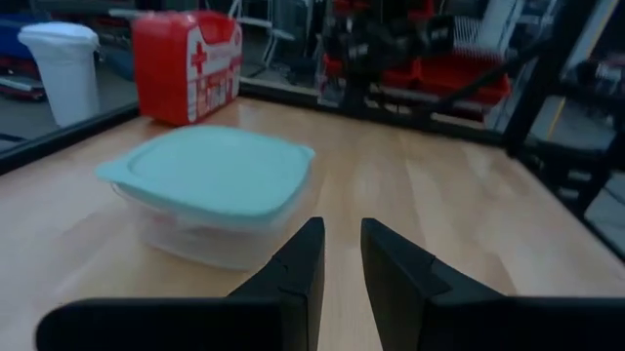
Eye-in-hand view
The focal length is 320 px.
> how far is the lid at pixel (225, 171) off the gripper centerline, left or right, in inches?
3.7 in left
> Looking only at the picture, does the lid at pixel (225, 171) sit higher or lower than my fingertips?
higher
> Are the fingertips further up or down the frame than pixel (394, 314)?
up
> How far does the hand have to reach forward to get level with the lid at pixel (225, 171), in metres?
approximately 0.179 m
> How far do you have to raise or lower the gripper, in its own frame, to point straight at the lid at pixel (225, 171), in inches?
1.5 in down
